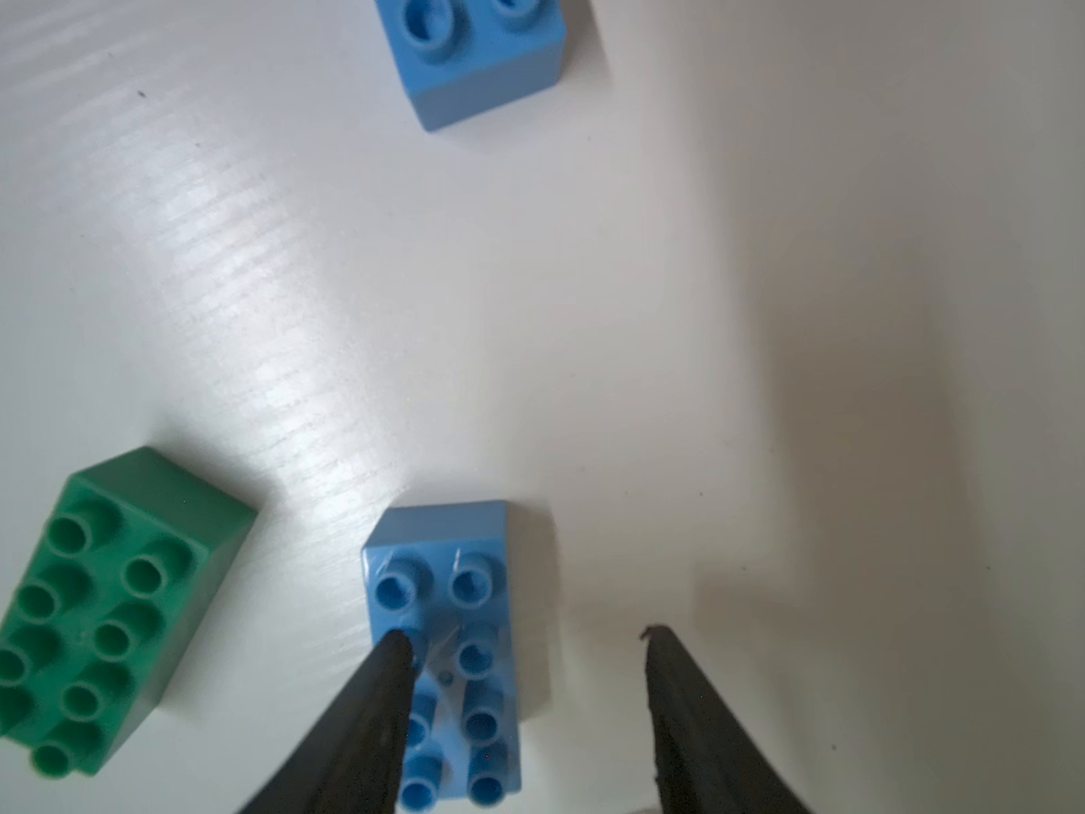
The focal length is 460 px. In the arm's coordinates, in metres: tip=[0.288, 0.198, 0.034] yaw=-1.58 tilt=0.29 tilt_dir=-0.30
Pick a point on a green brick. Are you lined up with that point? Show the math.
Green brick: at (142, 535)
Going straight down, the gripper lands at: (517, 638)
Gap right in the image ≈ -0.079 m
Gap up in the image ≈ 0.023 m
Image right, in the arm's axes = (cos(yaw), sin(yaw)) = (cos(-1.58), sin(-1.58)) = (-0.009, -1.000)
Image up, in the arm's axes = (-sin(yaw), cos(yaw)) = (1.000, -0.009)
Move = gap right × image right + gap up × image up = -0.079 × (-0.009, -1.000) + 0.023 × (1.000, -0.009) = (0.024, 0.079) m
New position = tip + move = (0.288, 0.198) + (0.024, 0.079) = (0.312, 0.277) m
Length of the move = √(0.024² + 0.079²) = 0.083 m
Lined up (within 0.02 m)? 0.083 ≥ 0.02, so no
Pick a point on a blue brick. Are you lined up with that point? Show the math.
Blue brick: at (477, 52)
Going straight down, the gripper lands at: (517, 638)
Gap right in the image ≈ -0.009 m
Gap up in the image ≈ 0.111 m
Image right, in the arm's axes = (cos(yaw), sin(yaw)) = (cos(-1.58), sin(-1.58)) = (-0.009, -1.000)
Image up, in the arm's axes = (-sin(yaw), cos(yaw)) = (1.000, -0.009)
Move = gap right × image right + gap up × image up = -0.009 × (-0.009, -1.000) + 0.111 × (1.000, -0.009) = (0.111, 0.008) m
New position = tip + move = (0.288, 0.198) + (0.111, 0.008) = (0.399, 0.206) m
Length of the move = √(0.111² + 0.008²) = 0.111 m
Lined up (within 0.02 m)? 0.111 ≥ 0.02, so no
